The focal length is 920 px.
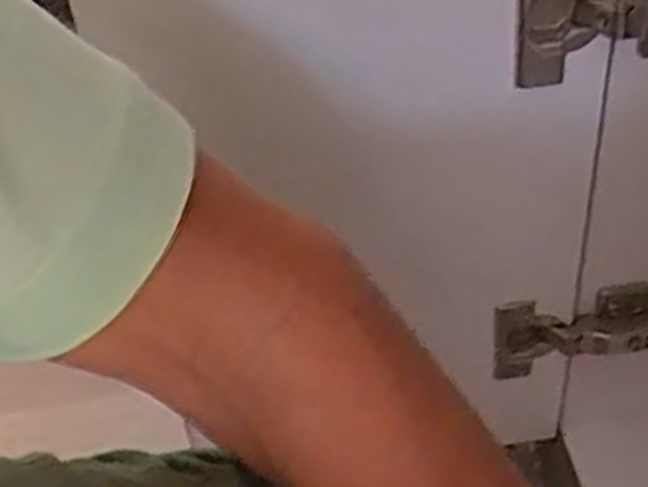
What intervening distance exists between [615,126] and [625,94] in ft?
0.098

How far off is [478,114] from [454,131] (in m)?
0.017

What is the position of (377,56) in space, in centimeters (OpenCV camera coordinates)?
(2.5, -8.5, 42.3)

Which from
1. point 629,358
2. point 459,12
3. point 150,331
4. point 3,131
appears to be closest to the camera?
point 3,131

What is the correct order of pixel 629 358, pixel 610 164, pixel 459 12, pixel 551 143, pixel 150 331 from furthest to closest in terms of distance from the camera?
pixel 629 358
pixel 610 164
pixel 551 143
pixel 459 12
pixel 150 331

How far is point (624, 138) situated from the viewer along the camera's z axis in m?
0.498

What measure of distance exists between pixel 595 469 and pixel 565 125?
302 millimetres

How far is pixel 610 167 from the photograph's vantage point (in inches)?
20.47

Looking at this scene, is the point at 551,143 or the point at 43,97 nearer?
the point at 43,97

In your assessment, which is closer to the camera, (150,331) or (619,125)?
(150,331)

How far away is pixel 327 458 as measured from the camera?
0.797 ft

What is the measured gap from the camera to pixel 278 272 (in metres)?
0.246

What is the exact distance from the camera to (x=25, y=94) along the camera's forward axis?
8.41 inches

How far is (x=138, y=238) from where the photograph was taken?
0.220 m

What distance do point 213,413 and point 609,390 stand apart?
0.436 metres

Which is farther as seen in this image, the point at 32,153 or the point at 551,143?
the point at 551,143

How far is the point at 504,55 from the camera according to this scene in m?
0.410

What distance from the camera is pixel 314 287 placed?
24.9cm

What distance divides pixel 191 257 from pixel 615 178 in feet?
1.184

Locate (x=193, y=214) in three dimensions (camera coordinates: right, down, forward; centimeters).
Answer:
(-3.3, -0.7, 23.9)

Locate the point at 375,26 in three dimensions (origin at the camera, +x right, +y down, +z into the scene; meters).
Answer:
(0.023, -0.095, 0.407)

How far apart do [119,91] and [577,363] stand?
452 mm

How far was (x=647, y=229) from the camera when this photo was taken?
0.557 m
